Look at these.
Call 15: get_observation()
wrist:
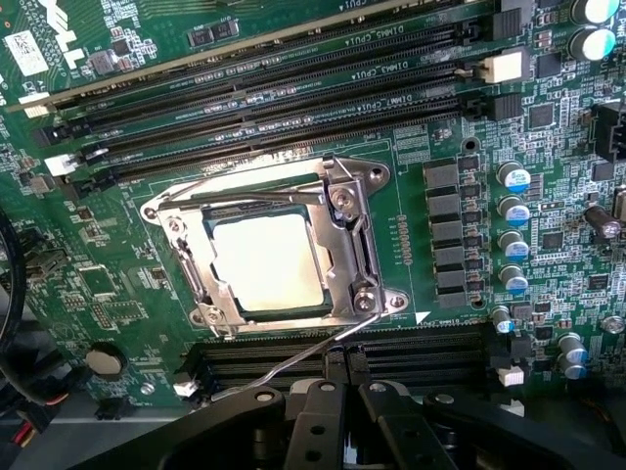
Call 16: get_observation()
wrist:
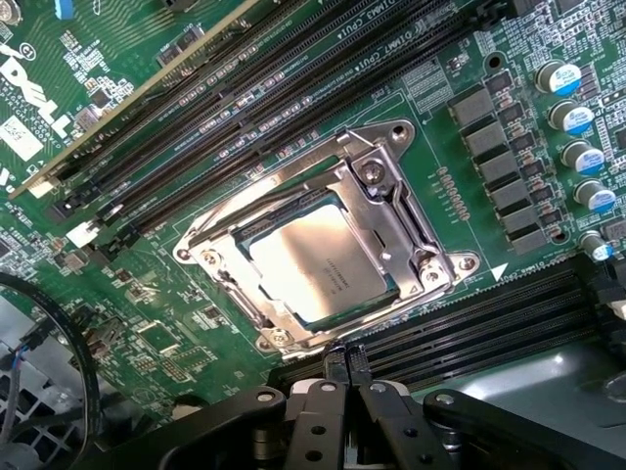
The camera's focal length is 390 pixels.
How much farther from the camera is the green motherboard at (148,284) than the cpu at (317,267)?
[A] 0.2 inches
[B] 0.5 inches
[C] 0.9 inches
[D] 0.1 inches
[C]
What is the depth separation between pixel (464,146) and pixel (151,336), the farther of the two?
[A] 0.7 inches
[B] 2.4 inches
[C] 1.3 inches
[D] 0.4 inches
[B]
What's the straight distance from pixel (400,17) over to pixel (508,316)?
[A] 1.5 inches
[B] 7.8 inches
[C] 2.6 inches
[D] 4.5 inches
[D]
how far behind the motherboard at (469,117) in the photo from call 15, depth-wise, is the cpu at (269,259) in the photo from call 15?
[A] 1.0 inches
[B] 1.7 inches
[B]
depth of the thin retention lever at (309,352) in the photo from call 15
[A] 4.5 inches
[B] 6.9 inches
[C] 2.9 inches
[B]
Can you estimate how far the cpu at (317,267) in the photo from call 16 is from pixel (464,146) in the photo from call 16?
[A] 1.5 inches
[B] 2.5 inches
[B]
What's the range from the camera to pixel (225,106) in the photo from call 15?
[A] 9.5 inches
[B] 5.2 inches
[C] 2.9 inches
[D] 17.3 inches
[B]
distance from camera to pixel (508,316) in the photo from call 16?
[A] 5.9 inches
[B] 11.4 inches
[A]
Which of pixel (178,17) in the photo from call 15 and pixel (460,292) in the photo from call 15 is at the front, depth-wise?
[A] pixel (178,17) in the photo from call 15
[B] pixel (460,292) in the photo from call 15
[A]
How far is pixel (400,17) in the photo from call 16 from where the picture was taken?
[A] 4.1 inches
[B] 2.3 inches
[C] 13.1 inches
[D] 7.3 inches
[A]
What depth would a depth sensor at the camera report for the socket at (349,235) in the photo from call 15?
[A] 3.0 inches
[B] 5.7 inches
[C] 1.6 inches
[B]
